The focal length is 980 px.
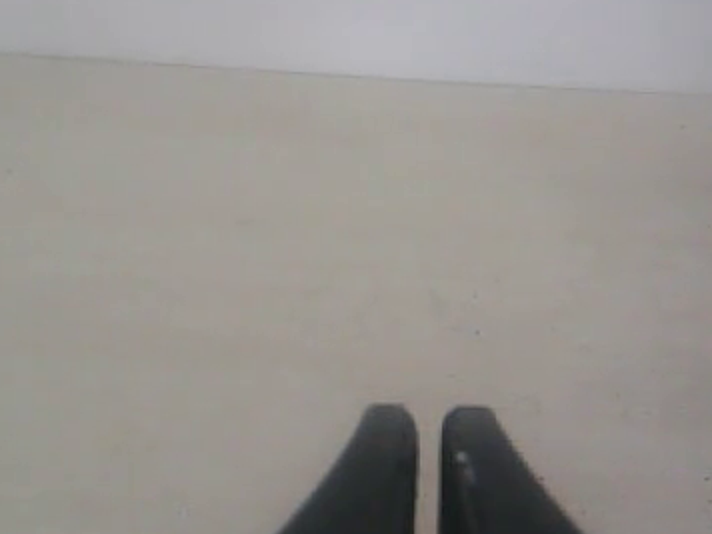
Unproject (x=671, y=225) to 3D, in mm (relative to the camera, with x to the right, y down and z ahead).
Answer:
(151, -20, 462)

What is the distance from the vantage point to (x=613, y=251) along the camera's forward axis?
1.458ft

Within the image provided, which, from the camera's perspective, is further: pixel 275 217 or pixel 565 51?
pixel 565 51

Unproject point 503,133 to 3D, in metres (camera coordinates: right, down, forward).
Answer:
(0.082, -0.075, 0.544)

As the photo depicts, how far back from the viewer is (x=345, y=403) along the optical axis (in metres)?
0.360

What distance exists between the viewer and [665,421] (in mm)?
352

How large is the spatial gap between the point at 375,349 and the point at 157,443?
8.9 centimetres

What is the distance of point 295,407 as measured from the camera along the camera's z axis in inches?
14.11

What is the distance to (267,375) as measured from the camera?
14.68 inches

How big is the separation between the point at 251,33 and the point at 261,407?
12.48 inches

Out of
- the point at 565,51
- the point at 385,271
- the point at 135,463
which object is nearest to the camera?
the point at 135,463

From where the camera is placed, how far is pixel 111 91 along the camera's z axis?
581mm

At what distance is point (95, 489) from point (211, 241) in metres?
0.148

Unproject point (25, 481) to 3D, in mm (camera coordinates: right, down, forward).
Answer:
(-105, 68, 330)

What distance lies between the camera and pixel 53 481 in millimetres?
330

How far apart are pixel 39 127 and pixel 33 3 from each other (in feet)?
0.371

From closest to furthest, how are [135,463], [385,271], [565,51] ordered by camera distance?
[135,463], [385,271], [565,51]

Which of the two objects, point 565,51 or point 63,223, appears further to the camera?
point 565,51

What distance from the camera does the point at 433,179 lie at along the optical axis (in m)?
0.498

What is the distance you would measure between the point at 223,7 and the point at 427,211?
0.214 meters

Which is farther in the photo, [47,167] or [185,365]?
[47,167]

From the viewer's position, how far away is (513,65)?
60.0cm

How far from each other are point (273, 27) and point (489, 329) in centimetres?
28.9
